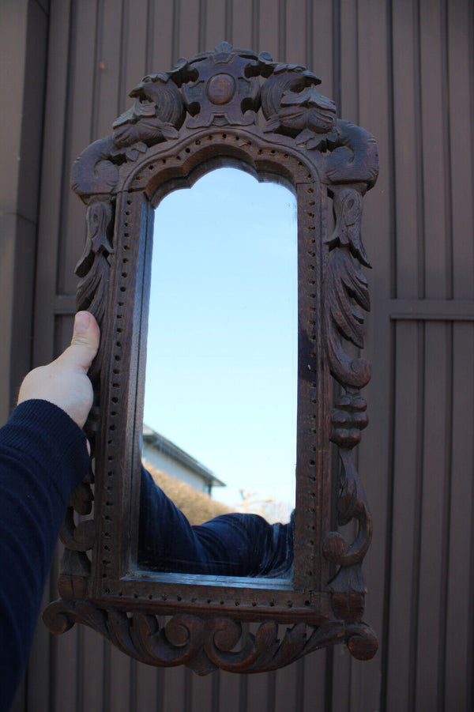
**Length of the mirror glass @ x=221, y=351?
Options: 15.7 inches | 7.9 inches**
15.7 inches

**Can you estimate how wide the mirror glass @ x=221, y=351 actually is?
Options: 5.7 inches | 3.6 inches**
5.7 inches

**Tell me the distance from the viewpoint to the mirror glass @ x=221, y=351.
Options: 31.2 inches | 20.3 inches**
31.2 inches

